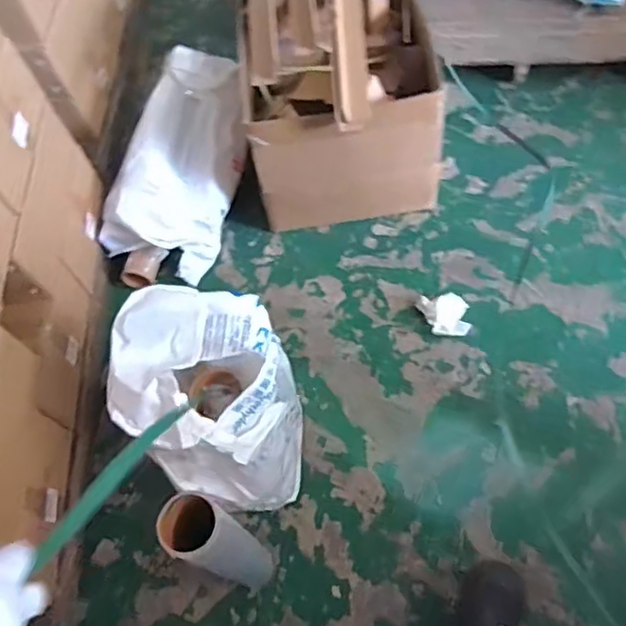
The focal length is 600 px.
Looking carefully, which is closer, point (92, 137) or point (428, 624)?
point (428, 624)

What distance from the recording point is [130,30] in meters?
2.00

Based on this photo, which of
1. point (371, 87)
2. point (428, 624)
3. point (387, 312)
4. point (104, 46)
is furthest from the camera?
point (104, 46)

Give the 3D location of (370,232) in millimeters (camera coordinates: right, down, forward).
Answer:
(151, -214, 1604)

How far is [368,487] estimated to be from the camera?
1301 millimetres

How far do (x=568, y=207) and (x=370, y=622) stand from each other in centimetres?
111.5

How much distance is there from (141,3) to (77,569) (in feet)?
5.66

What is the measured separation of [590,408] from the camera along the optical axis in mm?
1337

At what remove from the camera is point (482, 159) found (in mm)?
1681

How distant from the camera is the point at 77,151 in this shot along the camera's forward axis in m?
1.48

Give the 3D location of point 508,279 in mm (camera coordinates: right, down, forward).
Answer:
(474, -81, 1458)

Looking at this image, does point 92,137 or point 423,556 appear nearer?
point 423,556

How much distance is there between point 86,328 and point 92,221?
0.27 metres

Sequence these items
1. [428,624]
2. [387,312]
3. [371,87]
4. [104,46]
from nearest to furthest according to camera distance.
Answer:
[428,624]
[371,87]
[387,312]
[104,46]

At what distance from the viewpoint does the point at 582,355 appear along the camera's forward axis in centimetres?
139.7

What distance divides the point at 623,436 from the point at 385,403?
1.701ft

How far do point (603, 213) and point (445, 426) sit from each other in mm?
708

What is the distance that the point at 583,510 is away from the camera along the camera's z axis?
1.25 meters

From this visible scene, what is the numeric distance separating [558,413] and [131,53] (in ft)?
5.64

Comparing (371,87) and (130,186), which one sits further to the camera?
(130,186)

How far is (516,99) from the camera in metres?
1.74

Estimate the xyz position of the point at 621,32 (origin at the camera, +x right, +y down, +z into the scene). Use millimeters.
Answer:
(919, -835, 1795)

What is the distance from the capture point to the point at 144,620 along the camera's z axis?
1198mm
